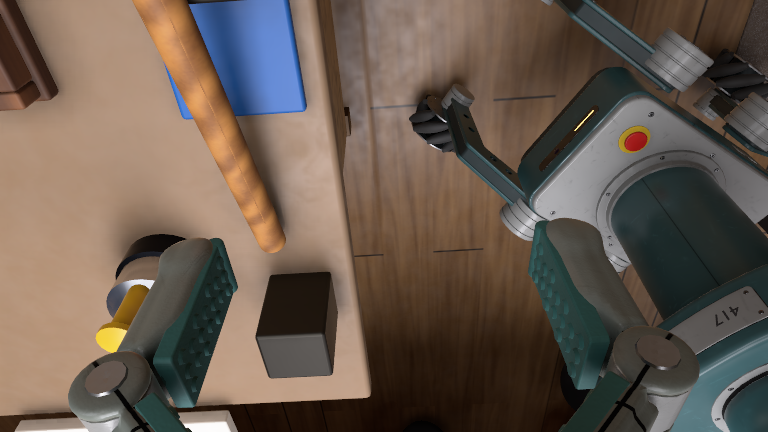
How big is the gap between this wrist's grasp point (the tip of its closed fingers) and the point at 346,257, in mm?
444

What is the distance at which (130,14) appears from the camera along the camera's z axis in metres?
0.402

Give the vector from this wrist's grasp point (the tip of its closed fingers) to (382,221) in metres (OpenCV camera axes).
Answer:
(-0.003, 0.007, 1.347)

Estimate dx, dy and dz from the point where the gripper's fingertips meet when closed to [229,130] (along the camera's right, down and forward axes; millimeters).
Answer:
(-112, -71, 253)

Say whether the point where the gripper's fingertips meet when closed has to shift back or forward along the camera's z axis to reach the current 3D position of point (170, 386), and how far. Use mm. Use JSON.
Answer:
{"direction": "back", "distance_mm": 26}

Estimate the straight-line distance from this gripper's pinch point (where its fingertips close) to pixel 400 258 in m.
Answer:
1.440

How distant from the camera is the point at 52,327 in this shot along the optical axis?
624 mm

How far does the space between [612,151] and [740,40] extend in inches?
25.26

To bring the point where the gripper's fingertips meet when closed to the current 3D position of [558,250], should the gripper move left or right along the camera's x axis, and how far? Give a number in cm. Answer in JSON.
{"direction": "right", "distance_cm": 3.7}

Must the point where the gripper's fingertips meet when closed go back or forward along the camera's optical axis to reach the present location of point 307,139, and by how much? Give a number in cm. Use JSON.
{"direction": "forward", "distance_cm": 35.2}

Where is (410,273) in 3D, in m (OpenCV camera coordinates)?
(0.083, 0.180, 1.592)

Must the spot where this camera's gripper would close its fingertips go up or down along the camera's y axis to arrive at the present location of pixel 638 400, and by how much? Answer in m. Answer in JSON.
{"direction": "down", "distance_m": 0.020}

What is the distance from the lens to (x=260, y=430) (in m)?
2.126

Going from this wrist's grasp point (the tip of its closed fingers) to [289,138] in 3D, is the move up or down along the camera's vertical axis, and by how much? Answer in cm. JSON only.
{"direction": "up", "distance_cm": 8.0}

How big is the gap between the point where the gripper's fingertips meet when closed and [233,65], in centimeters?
34.6

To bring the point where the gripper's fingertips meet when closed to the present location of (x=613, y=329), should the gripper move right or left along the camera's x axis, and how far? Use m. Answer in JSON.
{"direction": "right", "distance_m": 0.042}

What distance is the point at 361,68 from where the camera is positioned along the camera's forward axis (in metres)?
1.192

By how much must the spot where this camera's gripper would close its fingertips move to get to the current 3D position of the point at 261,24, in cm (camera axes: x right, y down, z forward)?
(-9.4, -15.7, 27.7)

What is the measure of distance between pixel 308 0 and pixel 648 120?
0.593 meters

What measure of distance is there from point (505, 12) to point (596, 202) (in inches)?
19.80
